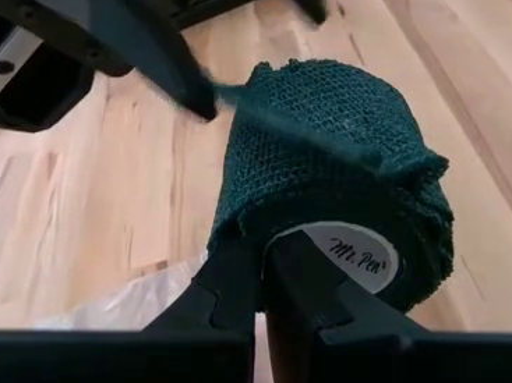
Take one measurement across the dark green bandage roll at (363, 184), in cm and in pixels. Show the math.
Real span ≈ 5.1 cm
Edge pixels: (225, 174), (441, 191)
Span in the image = √((441 − 225)² + (191 − 174)²) = 217 px
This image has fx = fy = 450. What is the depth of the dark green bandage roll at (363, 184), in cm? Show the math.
Distance from the camera = focal length × real span ÷ span in the image = 450 × 5.1 ÷ 217 = 10.6 cm
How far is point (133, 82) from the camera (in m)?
0.54
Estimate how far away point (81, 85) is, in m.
0.18
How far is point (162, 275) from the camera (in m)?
0.34
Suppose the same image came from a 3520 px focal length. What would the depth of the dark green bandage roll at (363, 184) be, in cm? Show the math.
Distance from the camera = focal length × real span ÷ span in the image = 3520 × 5.1 ÷ 217 = 82.7 cm
